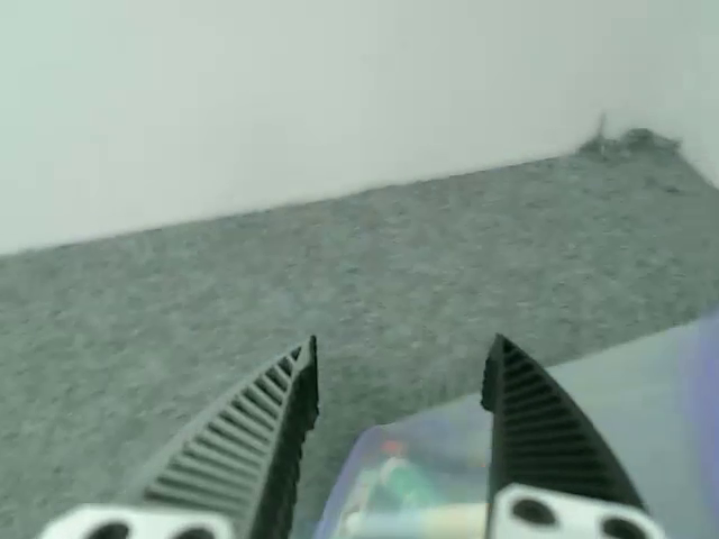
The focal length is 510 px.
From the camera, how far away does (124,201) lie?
40.1cm

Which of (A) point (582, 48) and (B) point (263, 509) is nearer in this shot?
(B) point (263, 509)

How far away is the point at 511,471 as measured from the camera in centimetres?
8.3

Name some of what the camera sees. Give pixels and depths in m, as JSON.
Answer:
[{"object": "stationery", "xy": [393, 483], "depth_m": 0.296}]

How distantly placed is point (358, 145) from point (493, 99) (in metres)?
0.148

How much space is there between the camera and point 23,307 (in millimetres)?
354

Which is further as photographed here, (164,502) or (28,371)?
(28,371)

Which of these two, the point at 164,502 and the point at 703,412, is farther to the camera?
the point at 703,412

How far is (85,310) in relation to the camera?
0.359 metres

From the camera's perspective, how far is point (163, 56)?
1.128ft

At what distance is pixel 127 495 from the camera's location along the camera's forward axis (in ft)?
0.257

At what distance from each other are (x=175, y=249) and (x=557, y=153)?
44.3 centimetres

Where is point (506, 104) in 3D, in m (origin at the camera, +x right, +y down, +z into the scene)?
(0.149, -0.166, 0.514)

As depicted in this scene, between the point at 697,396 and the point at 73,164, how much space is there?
48.7 cm

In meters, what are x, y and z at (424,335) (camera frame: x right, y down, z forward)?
(0.050, 0.050, 0.384)

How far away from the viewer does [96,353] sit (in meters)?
0.337

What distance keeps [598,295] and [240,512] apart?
1.409 feet

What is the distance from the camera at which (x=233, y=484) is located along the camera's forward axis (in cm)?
8.1
